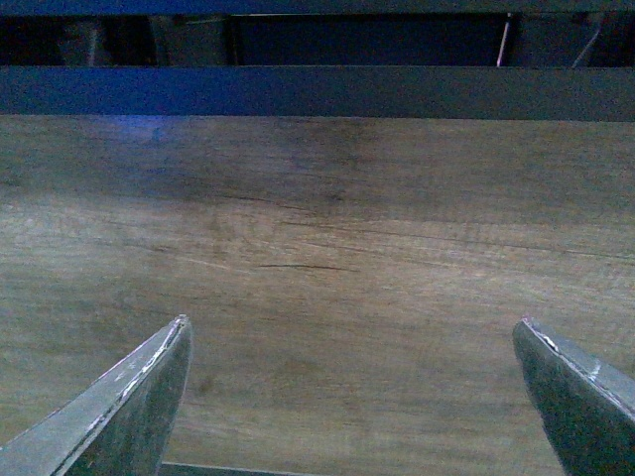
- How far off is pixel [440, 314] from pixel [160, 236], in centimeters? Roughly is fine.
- Just about 24 centimeters.
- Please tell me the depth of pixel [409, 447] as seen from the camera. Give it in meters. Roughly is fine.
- That's 0.43 meters.
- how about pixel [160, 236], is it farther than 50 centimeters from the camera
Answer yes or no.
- No
